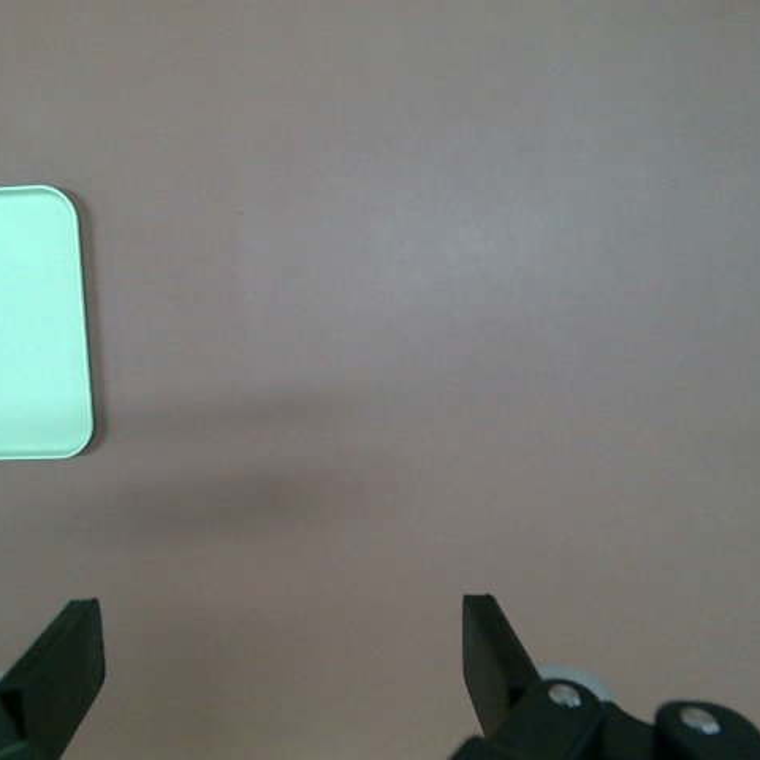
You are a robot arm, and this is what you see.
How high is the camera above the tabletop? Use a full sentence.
The camera is 593 millimetres above the tabletop.

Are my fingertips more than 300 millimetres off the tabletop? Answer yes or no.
yes

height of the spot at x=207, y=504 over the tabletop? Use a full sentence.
Measured up from the tabletop, the spot at x=207, y=504 is at 0 millimetres.

